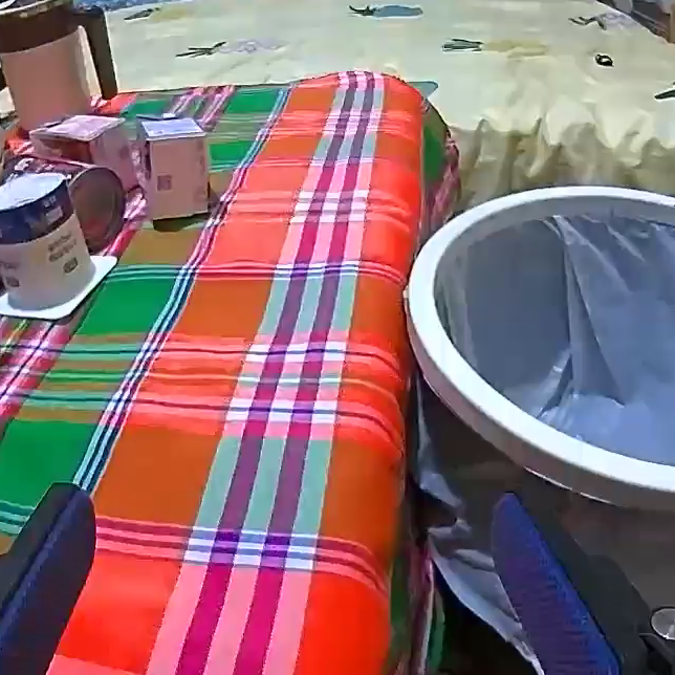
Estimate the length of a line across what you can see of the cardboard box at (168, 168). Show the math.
Actual size ≈ 3.9 cm
Opposite edges: (142, 169), (208, 167)
Size in pixels = √((208 - 142)² + (169 - 167)²) = 66 px
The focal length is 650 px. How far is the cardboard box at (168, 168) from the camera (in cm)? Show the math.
Depth = focal length × actual size / size in pixels = 650 × 3.9 / 66 = 38.4 cm
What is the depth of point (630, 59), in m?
0.874
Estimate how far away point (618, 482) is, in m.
0.197
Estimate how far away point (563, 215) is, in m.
0.370
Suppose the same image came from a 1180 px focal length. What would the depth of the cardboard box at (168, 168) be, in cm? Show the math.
Depth = focal length × actual size / size in pixels = 1180 × 3.9 / 66 = 69.7 cm
